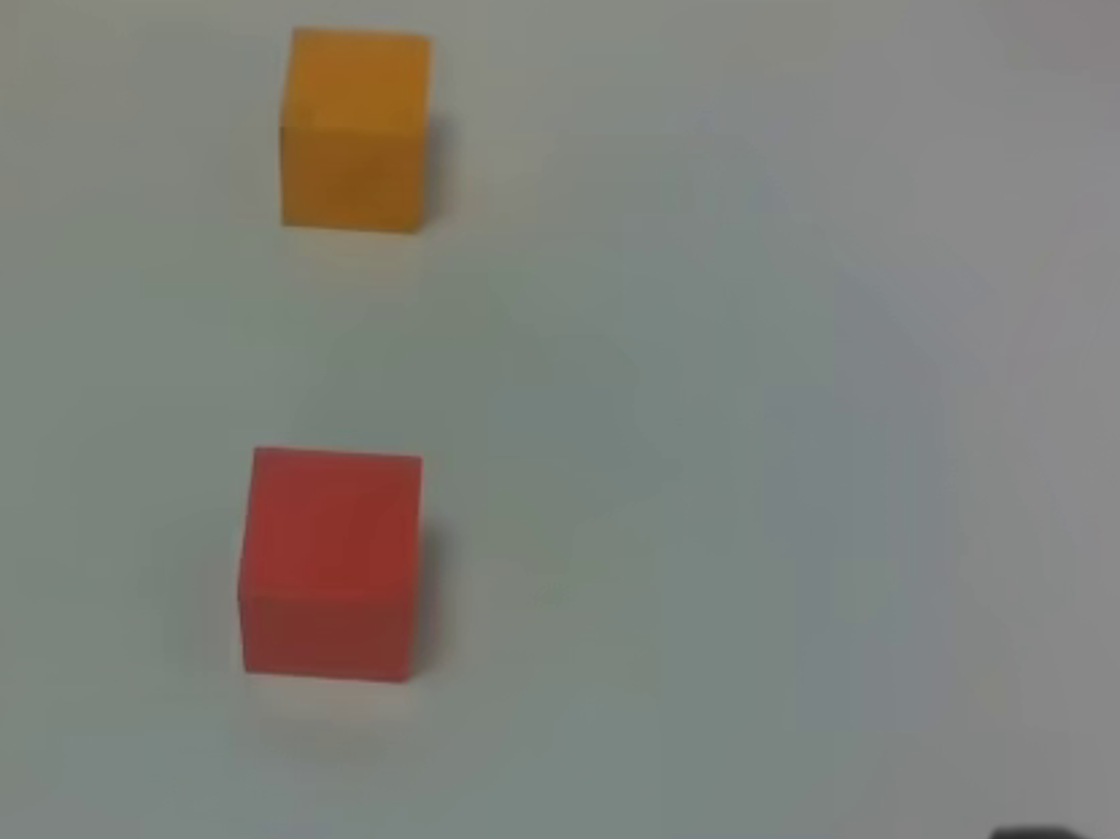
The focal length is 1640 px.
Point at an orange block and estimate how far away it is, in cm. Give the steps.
Position in the image: (354, 111)
Opposite edges: (348, 229), (360, 32)
Apparent size = sqrt((360 - 348)**2 + (229 - 32)**2) = 197 px
True size ~ 5.5 cm
Distance from the camera = focal length * true size / apparent size = 1640 * 5.5 / 197 = 45.8 cm
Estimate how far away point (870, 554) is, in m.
0.422
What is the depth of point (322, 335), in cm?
46.2
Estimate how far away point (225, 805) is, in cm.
37.9
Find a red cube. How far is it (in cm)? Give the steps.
Position in the image: (330, 530)
Opposite edges: (322, 674), (337, 453)
Apparent size = sqrt((337 - 322)**2 + (674 - 453)**2) = 222 px
True size ~ 5.3 cm
Distance from the camera = focal length * true size / apparent size = 1640 * 5.3 / 222 = 39.2 cm
